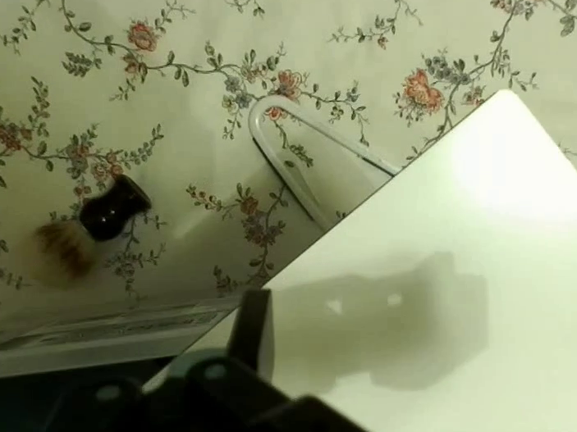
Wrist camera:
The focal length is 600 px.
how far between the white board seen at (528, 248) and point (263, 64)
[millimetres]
As the crow flies, the white board seen at (528, 248) to point (263, 64) is 322 mm.
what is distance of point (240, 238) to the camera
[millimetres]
Point (240, 238) sits 518 mm from the camera.
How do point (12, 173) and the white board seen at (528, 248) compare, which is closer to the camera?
Of point (12, 173) and the white board seen at (528, 248), the camera is closer to the white board seen at (528, 248).
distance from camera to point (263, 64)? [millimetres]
The range from the camera to point (263, 64) is 506 mm.
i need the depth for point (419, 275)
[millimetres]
From where the picture was taken, point (419, 275) is about 242 mm away.
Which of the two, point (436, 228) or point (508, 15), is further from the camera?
Between point (436, 228) and point (508, 15), the object deeper in the scene is point (508, 15).
